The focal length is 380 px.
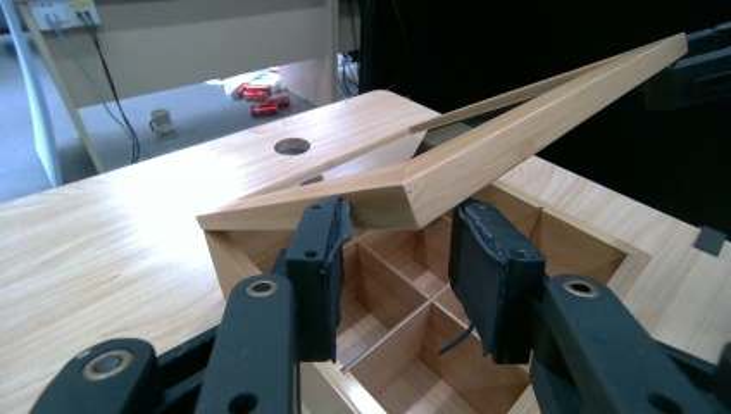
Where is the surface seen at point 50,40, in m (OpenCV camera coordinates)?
(-1.017, -0.539, 1.201)

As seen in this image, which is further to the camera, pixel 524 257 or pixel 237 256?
pixel 237 256

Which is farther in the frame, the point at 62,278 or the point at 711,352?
the point at 62,278

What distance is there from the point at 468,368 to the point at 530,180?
311 millimetres

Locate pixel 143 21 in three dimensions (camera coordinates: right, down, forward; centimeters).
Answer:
(-80.9, -67.7, 135.4)

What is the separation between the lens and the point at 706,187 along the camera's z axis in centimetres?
87.3

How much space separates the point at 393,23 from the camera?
150.9 centimetres

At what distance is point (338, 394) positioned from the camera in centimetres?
18.3

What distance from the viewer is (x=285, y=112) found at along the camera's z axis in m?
2.15

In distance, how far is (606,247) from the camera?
0.28 m

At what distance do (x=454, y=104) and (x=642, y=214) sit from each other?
1153 mm

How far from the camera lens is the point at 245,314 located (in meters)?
0.06

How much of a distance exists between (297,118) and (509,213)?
1.247 ft

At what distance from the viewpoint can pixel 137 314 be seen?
0.30 meters

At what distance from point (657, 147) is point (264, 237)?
1030 millimetres

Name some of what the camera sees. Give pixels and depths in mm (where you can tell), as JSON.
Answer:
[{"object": "box", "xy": [587, 250], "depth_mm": 287}, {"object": "lid", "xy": [518, 130]}]

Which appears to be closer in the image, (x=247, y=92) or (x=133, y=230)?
(x=133, y=230)

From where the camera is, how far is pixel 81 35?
1241mm
